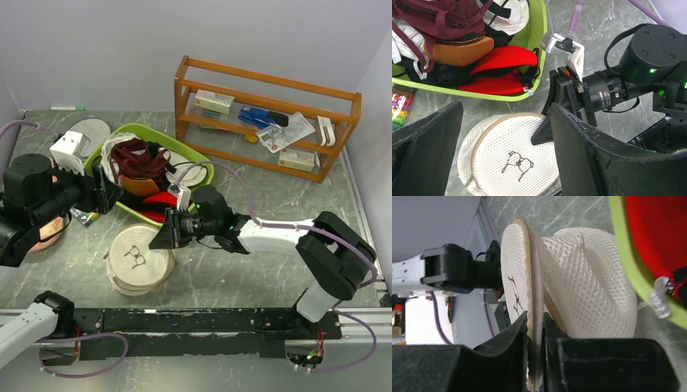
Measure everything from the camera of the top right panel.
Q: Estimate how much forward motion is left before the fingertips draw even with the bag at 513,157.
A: Approximately 4.1 centimeters.
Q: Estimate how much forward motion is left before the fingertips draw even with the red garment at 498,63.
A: Approximately 18.0 centimeters.
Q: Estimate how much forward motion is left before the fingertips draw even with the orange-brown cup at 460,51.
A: Approximately 16.5 centimeters.
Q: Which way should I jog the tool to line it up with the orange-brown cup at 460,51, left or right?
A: Hmm, left.
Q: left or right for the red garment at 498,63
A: From what I can see, left.
